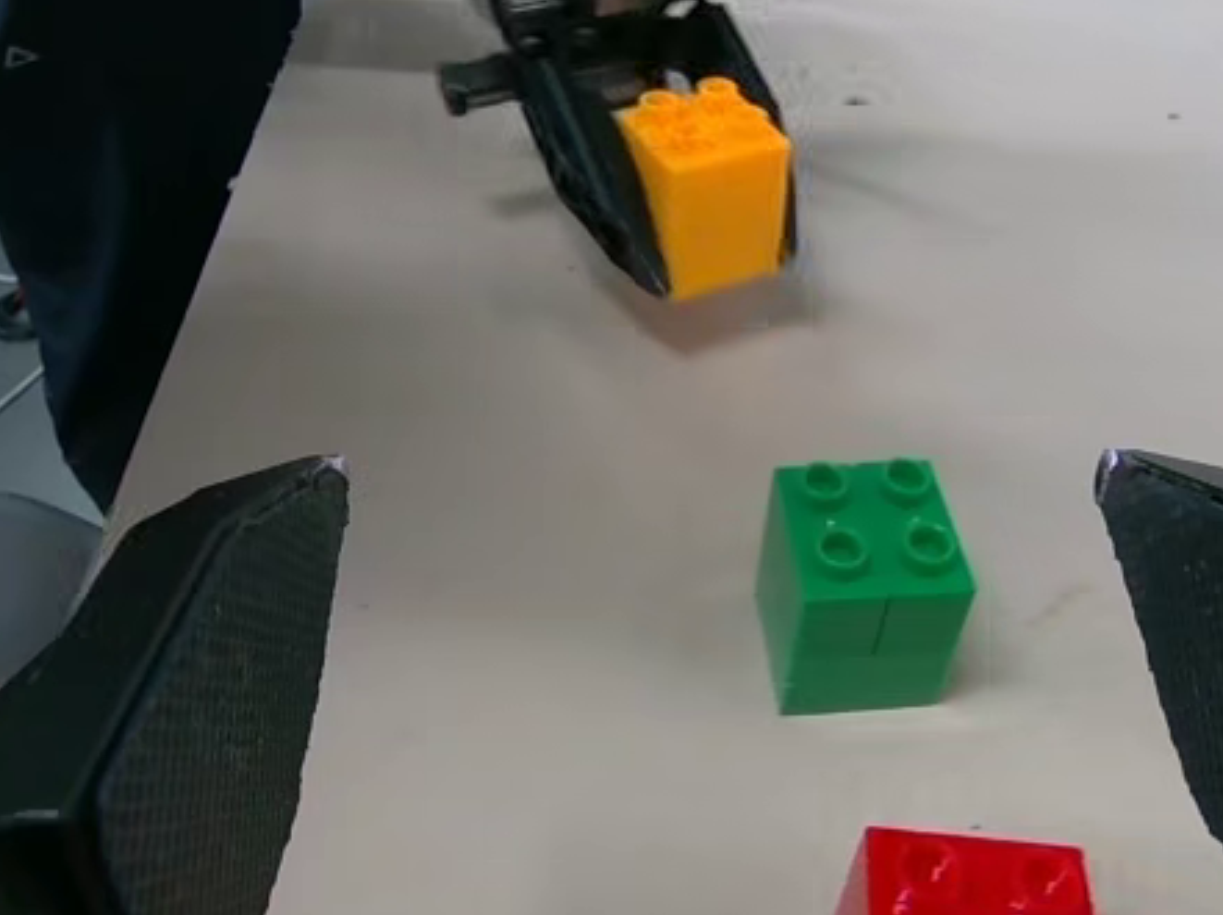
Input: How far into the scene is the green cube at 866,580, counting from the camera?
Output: About 7.2 in.
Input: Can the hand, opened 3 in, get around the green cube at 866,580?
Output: yes
